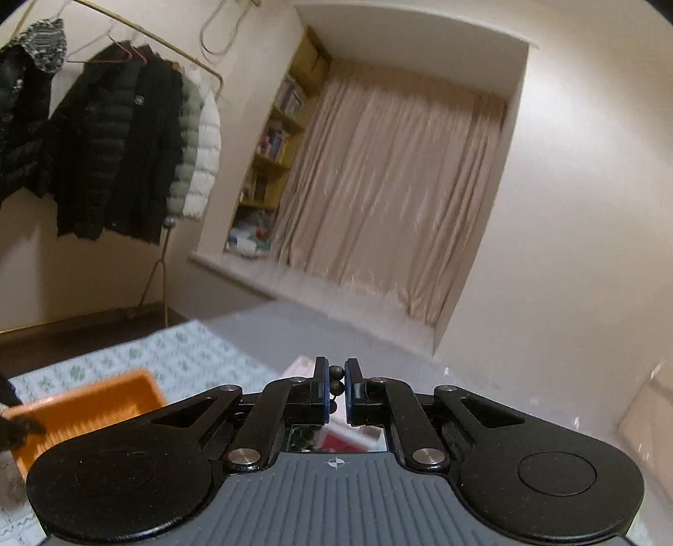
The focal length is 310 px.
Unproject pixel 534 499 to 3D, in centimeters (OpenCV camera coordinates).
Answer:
(3.5, 3.7, 3.8)

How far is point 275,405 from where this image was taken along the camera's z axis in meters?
0.077

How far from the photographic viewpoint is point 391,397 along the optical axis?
8.4 cm

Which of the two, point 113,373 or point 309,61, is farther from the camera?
point 309,61

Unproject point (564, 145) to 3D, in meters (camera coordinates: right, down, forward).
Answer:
(1.051, -0.666, 1.044)

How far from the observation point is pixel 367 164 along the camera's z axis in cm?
207.5

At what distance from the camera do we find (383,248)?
6.871ft

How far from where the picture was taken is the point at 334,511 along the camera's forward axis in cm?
4.3

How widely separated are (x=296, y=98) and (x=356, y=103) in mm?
459

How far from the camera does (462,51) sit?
1.407m

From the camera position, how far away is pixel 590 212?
103.9 centimetres

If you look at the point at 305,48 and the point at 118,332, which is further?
the point at 305,48

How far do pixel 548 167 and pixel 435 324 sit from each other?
3.873 ft

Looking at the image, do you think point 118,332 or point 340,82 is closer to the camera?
point 118,332

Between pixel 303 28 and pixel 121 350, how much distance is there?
222.1 centimetres

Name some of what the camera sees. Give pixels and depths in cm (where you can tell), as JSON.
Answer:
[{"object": "black bead necklace", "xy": [335, 380]}, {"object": "tray", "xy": [84, 410], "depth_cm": 31.1}]

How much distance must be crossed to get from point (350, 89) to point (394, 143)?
0.588 meters

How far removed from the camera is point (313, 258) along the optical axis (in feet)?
7.257
